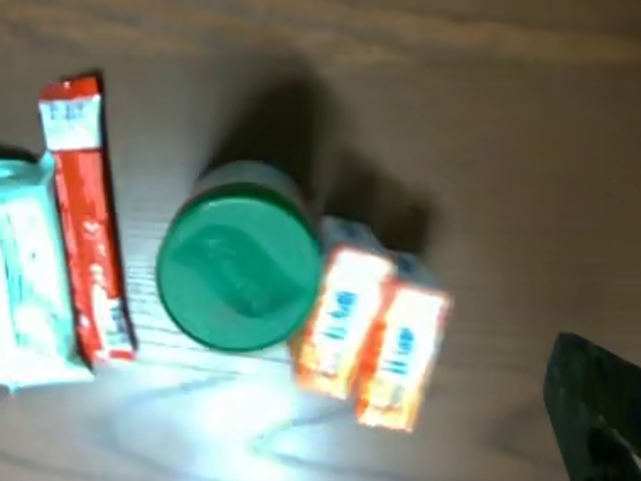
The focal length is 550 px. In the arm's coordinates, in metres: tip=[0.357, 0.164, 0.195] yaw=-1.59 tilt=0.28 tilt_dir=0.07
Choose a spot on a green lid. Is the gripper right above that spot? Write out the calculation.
Green lid: at (238, 257)
Going straight down, the gripper lands at: (266, 236)
Error right in the image ≈ -0.011 m
Error up in the image ≈ -0.008 m
Image right, in the arm's axes = (cos(yaw), sin(yaw)) = (cos(-1.59), sin(-1.59)) = (-0.019, -1.000)
Image up, in the arm's axes = (-sin(yaw), cos(yaw)) = (1.000, -0.019)
Move = error right * image right + error up * image up = -0.011 * (-0.019, -1.000) + (-0.008) * (1.000, -0.019) = (-0.008, 0.011) m
New position = tip + move = (0.357, 0.164) + (-0.008, 0.011) = (0.349, 0.175) m
Length of the move = sqrt((-0.008)^2 + 0.011^2) = 0.014 m
Lined up (within 0.02 m)? 0.014 < 0.02, so yes
